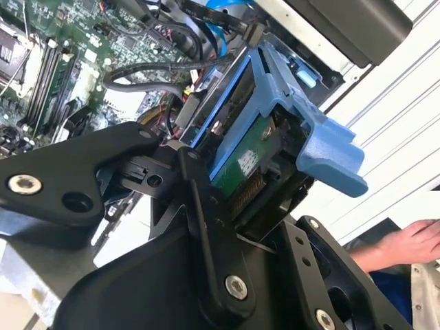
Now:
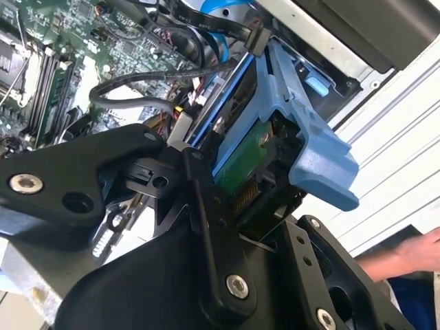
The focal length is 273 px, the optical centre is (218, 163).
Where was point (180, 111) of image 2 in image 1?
[187, 94]
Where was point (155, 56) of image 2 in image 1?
[155, 52]
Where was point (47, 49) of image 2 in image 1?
[51, 41]
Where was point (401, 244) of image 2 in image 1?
[382, 239]
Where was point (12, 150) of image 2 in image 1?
[8, 140]
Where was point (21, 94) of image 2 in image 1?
[21, 85]
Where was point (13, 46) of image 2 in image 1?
[15, 37]
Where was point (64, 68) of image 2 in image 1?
[67, 60]
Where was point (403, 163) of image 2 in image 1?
[384, 158]
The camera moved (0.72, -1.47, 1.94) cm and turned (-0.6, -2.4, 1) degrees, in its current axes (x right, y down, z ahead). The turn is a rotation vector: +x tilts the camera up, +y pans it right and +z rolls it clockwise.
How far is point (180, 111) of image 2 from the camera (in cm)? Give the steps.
Same point in image 1: (187, 94)
Lens distortion: small
With the camera's turn undone = (187, 94) rotated by (0.6, 2.4, -1) degrees = (197, 92)
Shift in y = 92 - 111 = -19 px
Pixels from centre = 92 - 163 = -71 px
Depth = (focal length · move down - pixels from centre · move ahead) / shift = (273 · (-1.47) - (-71) · 1.94) / (-19) = (-401.31 - (-137.74)) / (-19) = -263.57 / (-19) = 13.9 cm
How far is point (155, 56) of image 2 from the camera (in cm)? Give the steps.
Same point in image 1: (155, 52)
Lens distortion: small
With the camera's turn undone = (155, 52) rotated by (0.6, 2.4, -1) degrees = (165, 51)
Shift in x = 165 - 155 = 10 px
Pixels from centre = 165 - 218 = -53 px
Depth = (focal length · move right - pixels from centre · move ahead) / shift = (273 · 0.72 - (-53) · 1.94) / 10 = (196.56 - (-102.82)) / 10 = 299.38 / 10 = 29.9 cm
